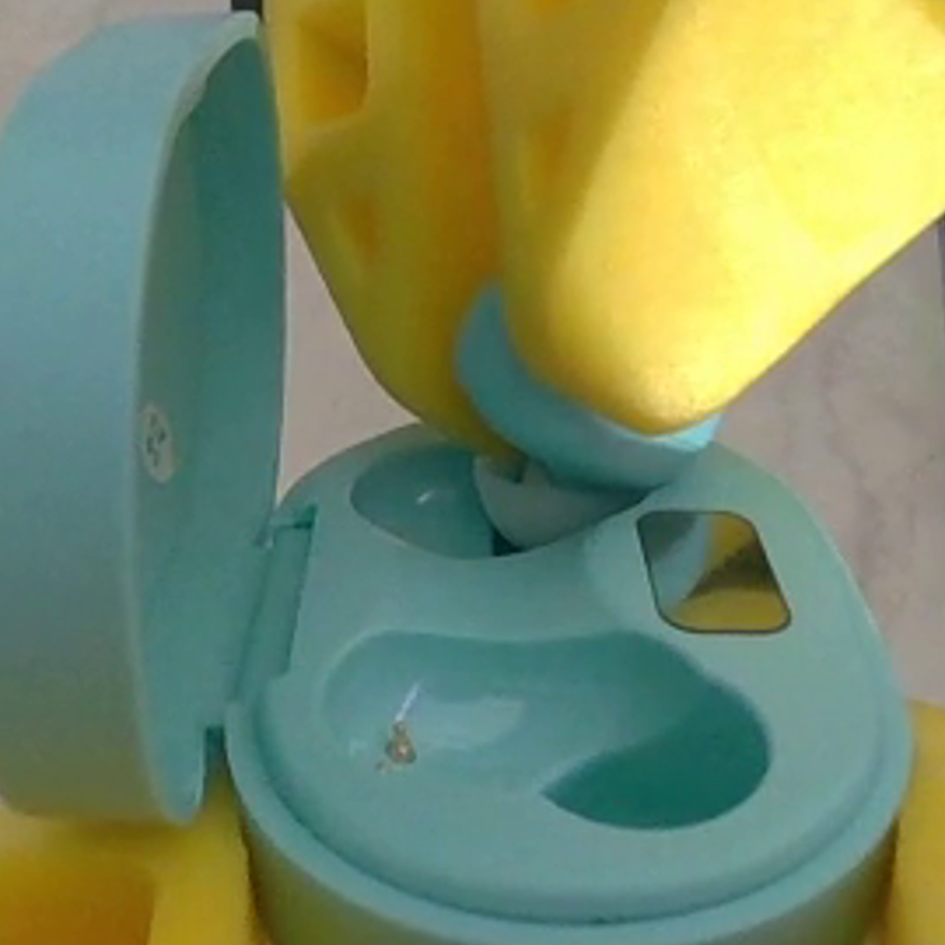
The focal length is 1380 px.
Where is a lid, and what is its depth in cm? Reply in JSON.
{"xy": [113, 358], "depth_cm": 5.5}
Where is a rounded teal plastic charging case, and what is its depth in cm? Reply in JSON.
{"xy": [572, 834], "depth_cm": 6.6}
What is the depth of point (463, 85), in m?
0.100
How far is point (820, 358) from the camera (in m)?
0.484
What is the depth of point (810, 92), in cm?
8.3
